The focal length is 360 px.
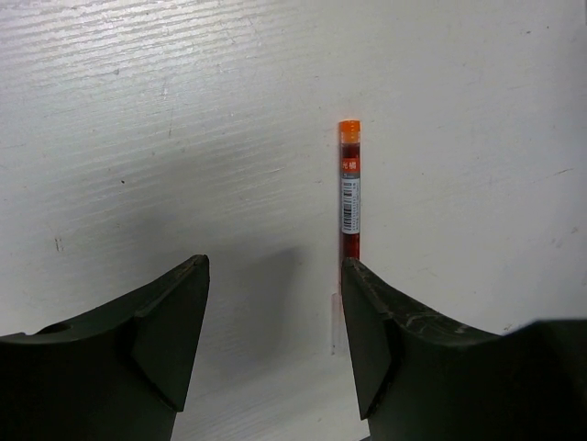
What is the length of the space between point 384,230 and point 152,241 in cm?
12.6

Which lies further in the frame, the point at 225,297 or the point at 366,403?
the point at 225,297

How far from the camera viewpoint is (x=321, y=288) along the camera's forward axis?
0.206 metres

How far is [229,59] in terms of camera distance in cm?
15.5

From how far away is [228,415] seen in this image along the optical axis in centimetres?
21.4

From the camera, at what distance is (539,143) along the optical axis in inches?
8.84

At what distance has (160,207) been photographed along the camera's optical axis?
0.165m

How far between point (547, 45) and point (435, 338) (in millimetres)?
221

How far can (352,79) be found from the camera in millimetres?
175

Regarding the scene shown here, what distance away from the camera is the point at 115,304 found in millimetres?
93

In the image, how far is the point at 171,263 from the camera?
17.5 centimetres

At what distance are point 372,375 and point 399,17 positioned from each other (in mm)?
163

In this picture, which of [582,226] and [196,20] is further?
[582,226]

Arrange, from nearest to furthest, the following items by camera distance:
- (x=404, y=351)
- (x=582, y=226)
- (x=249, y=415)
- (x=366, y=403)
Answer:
1. (x=404, y=351)
2. (x=366, y=403)
3. (x=249, y=415)
4. (x=582, y=226)

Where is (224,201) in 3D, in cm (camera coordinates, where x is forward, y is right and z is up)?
(17.4, -3.0, 1.1)

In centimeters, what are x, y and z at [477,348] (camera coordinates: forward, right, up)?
(4.2, 2.2, -1.5)

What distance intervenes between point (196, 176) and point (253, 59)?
0.191 ft

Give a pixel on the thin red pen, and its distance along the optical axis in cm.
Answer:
(348,195), 18.6 cm
